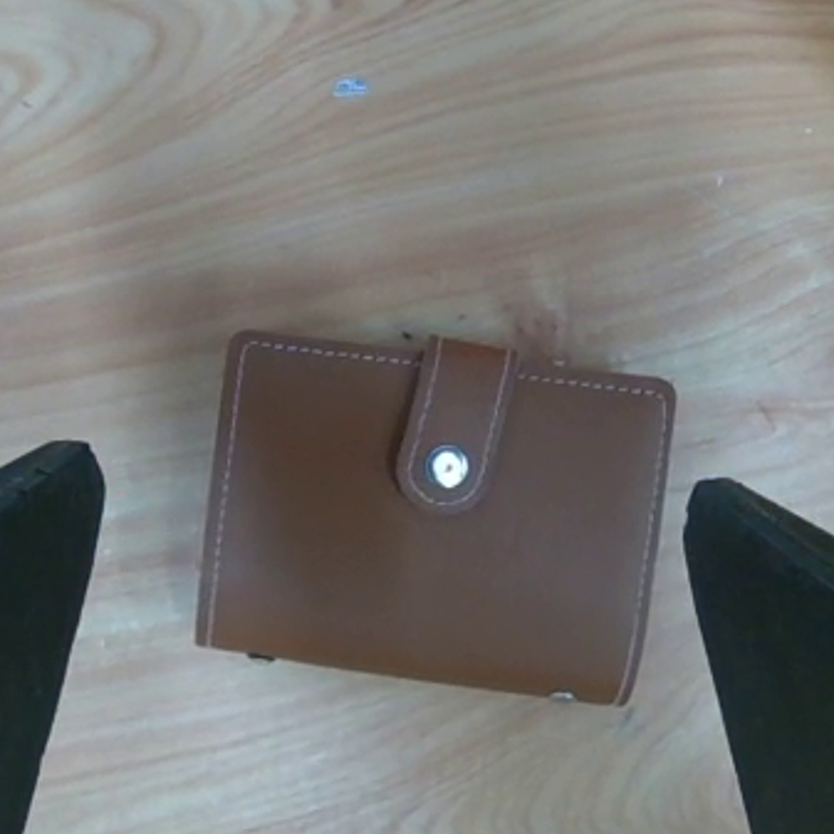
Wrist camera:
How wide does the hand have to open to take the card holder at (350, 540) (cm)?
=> 10.3 cm
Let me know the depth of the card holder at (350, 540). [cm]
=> 24.5 cm
